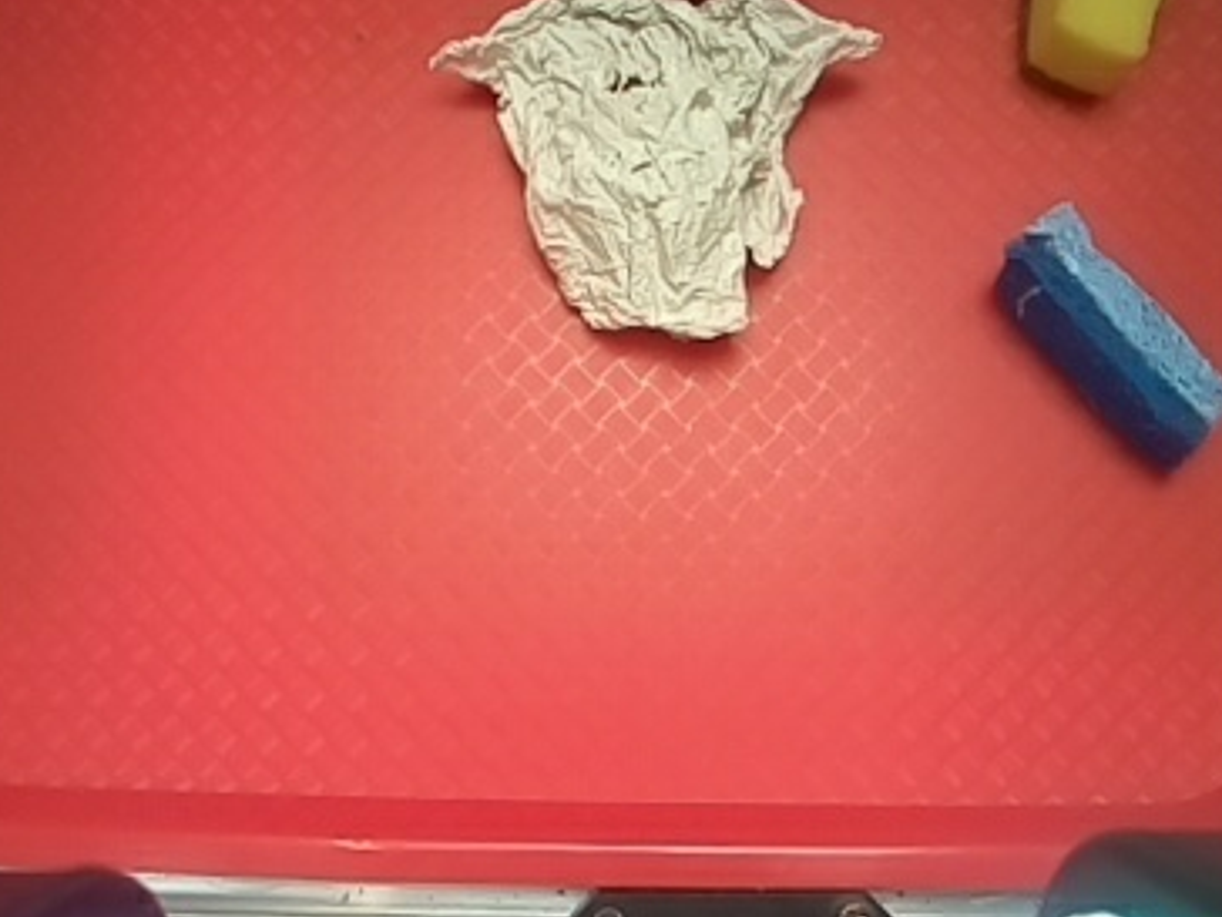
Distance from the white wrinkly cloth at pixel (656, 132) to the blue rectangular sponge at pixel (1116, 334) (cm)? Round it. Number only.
13

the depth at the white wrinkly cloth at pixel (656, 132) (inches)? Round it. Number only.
11

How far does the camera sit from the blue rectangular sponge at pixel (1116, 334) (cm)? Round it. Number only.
28

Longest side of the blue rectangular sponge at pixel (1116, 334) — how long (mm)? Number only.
71

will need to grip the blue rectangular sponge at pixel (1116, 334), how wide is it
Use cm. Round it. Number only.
3

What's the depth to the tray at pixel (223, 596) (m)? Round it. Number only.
0.29

